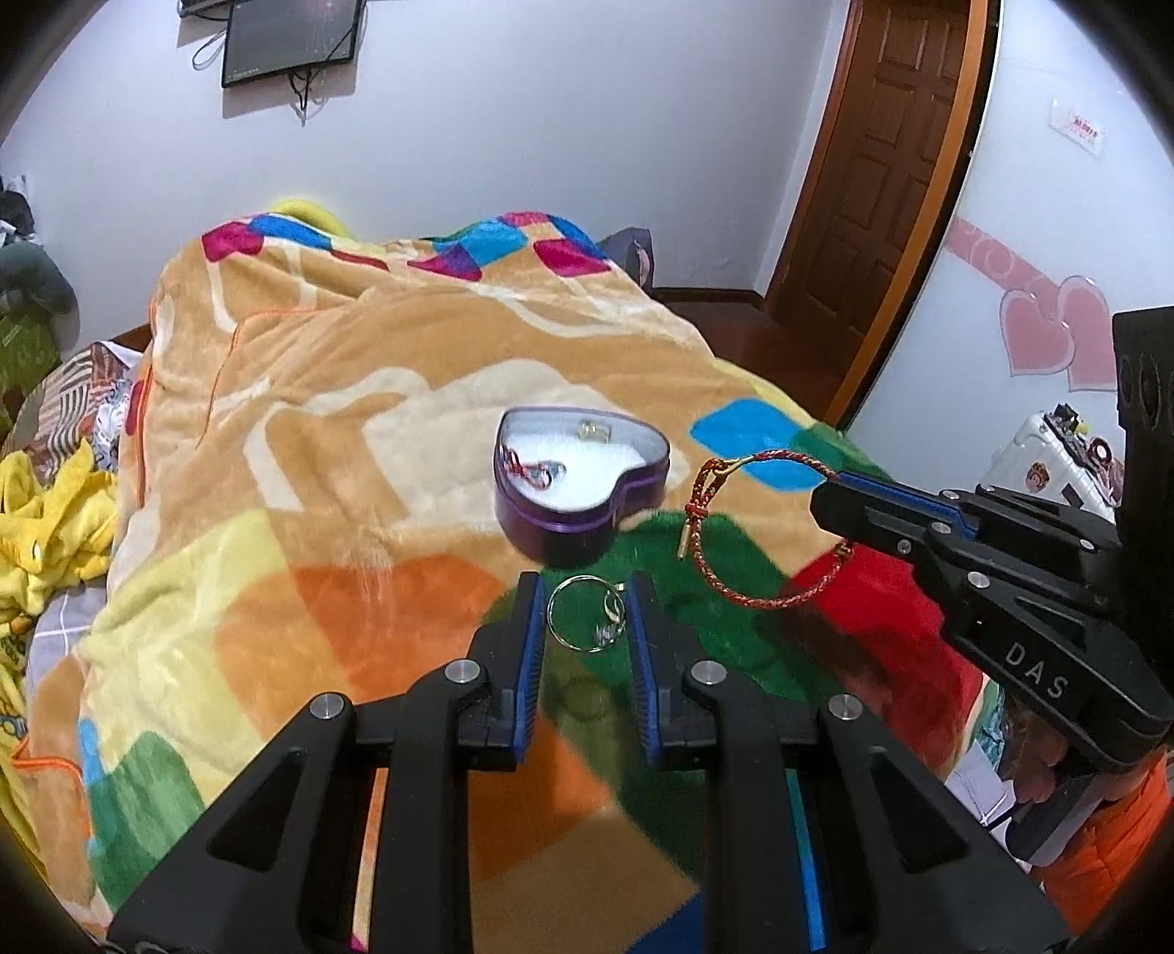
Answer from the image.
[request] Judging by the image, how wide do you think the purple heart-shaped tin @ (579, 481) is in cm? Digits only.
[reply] 9.3
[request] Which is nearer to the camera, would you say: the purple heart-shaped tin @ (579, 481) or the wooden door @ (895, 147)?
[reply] purple heart-shaped tin
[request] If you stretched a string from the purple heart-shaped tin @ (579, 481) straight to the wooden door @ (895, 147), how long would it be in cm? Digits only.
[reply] 200.2
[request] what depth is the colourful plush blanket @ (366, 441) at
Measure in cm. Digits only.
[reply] 25.7
